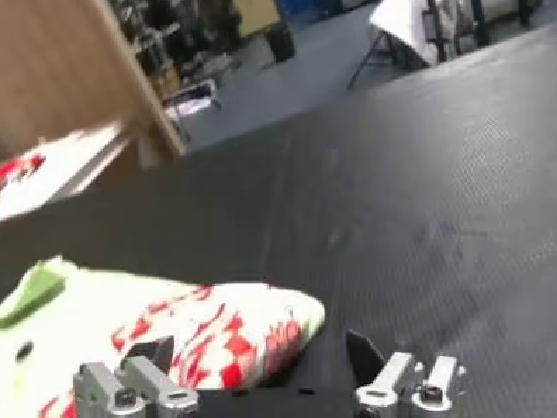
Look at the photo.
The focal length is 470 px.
camera range gap the spot at (x=374, y=114) over the spot at (x=438, y=216) - 17 cm
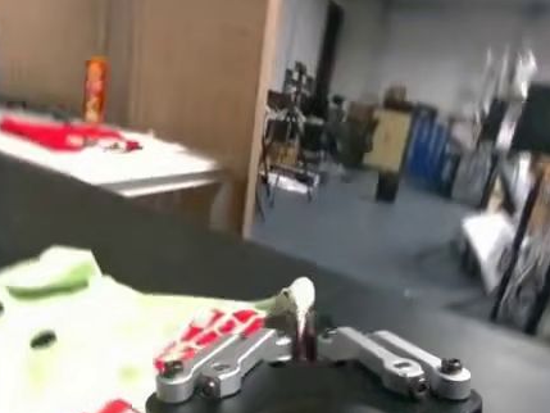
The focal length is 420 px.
camera range gap the spot at (x=383, y=153) over the spot at (x=214, y=163) - 626 cm
